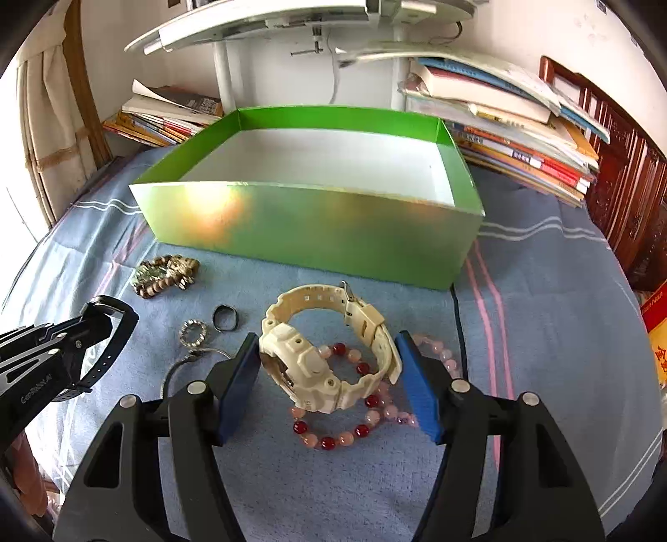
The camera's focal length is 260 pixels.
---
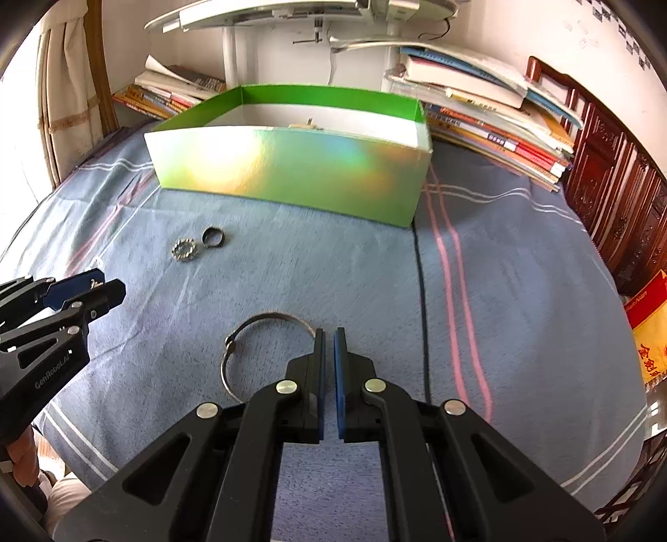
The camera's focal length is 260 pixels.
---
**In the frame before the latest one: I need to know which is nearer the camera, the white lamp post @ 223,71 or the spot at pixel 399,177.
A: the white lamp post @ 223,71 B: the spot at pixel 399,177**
B

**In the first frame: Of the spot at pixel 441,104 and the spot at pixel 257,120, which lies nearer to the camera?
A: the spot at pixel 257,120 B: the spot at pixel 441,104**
B

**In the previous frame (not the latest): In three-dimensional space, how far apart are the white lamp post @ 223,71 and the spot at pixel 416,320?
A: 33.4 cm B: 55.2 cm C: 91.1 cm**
B

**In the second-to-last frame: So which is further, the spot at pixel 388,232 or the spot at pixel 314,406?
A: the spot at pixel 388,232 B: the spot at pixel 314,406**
A

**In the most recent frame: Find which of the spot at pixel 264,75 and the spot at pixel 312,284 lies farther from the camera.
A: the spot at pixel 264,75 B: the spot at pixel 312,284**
A

